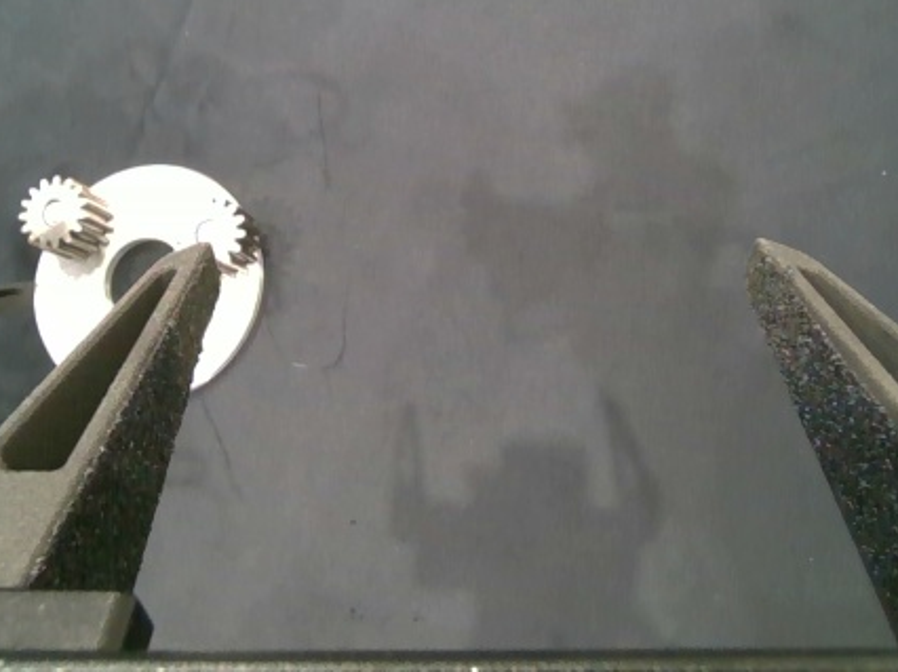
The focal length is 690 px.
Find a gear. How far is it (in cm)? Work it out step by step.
Pixel: (64, 218)
Edge pixels: (54, 251), (77, 184)
Span in pixels = √((77 − 54)² + (251 − 184)²) = 71 px
Real span ≈ 4.1 cm
Distance = focal length × real span / span in pixels = 690 × 4.1 / 71 = 39.8 cm
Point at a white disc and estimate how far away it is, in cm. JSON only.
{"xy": [163, 199], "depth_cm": 40.4}
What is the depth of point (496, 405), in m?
0.36
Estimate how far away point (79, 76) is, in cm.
43.5
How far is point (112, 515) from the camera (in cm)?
8.2
